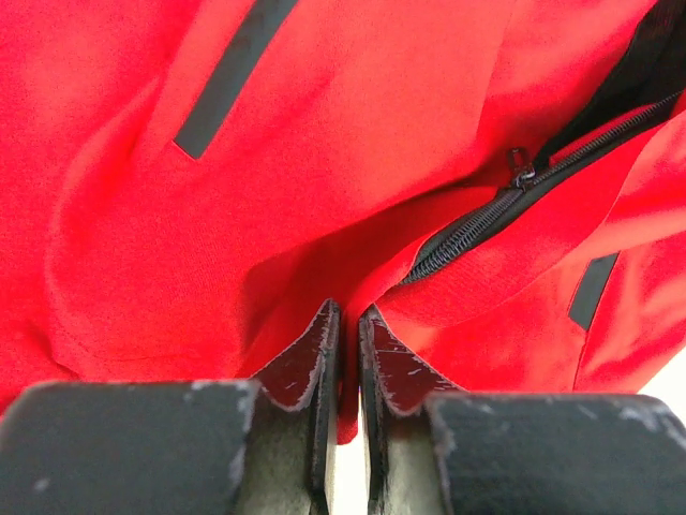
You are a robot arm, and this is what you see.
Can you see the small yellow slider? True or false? False.
